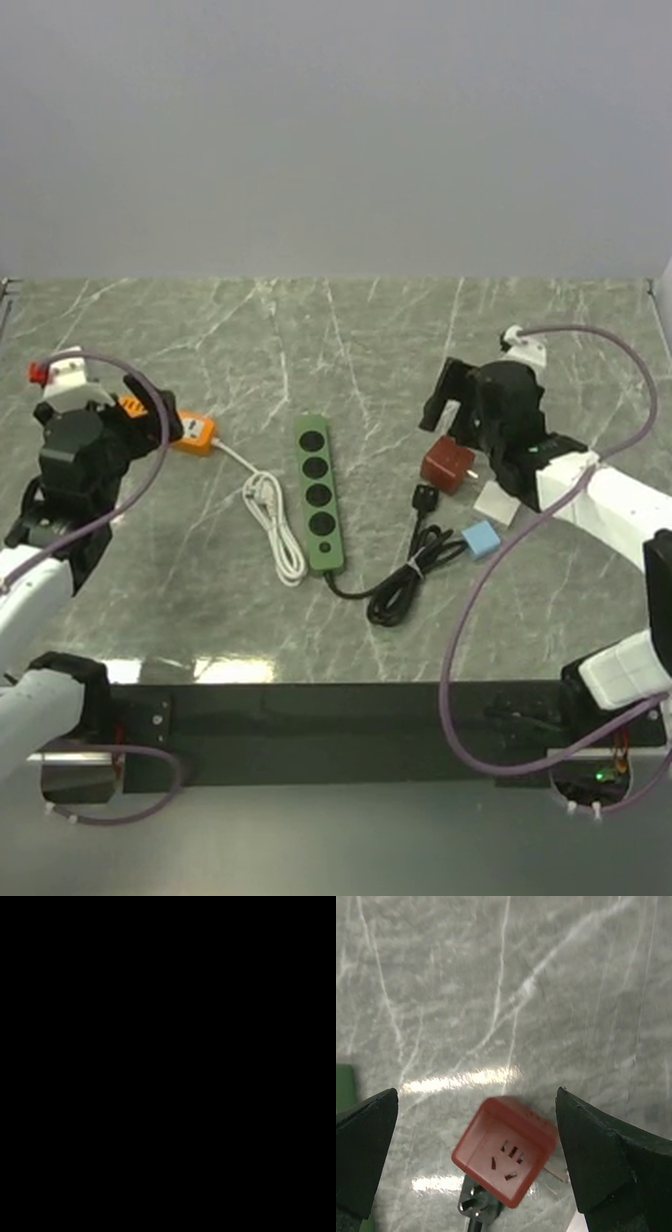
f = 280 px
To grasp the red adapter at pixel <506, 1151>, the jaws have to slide right.
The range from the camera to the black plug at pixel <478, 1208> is 218 mm.
